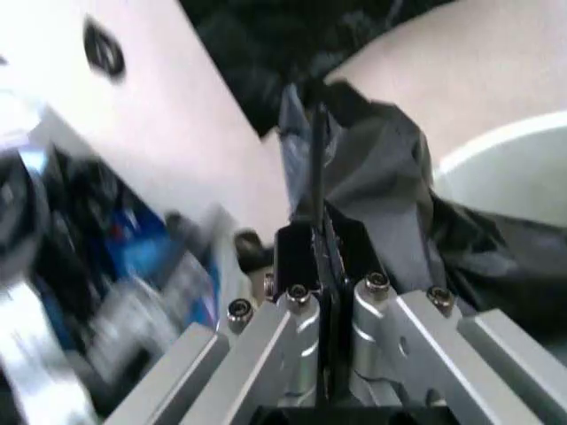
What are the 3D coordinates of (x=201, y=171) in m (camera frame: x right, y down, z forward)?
(-0.157, -0.064, 0.574)

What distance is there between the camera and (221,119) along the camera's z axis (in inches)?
19.15

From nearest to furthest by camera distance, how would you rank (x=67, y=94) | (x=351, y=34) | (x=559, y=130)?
(x=559, y=130) < (x=351, y=34) < (x=67, y=94)

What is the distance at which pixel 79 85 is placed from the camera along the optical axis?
49.6cm

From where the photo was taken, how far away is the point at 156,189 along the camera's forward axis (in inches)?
24.96

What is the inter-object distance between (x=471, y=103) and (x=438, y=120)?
1.69 inches

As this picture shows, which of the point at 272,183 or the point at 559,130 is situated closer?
the point at 559,130

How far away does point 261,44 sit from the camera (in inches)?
12.47

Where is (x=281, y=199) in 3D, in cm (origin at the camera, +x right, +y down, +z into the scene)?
(0.3, -2.1, 58.1)

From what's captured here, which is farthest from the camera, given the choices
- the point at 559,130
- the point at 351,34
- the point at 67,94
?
the point at 67,94

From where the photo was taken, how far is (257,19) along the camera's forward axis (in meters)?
0.303

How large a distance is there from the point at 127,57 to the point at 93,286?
312 millimetres

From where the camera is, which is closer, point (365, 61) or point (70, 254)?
point (365, 61)

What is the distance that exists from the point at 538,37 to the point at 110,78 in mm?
599

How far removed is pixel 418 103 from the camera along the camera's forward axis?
0.400 metres

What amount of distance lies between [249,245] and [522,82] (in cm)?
53.0

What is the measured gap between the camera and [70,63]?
47.1 cm

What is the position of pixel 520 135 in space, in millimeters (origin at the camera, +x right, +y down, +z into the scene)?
(200, -49, 235)

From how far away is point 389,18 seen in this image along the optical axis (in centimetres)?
32.0

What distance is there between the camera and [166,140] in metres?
0.539

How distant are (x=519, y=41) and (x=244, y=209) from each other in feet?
1.580

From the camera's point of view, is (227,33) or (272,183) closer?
(227,33)

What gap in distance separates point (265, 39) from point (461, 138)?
0.308 meters
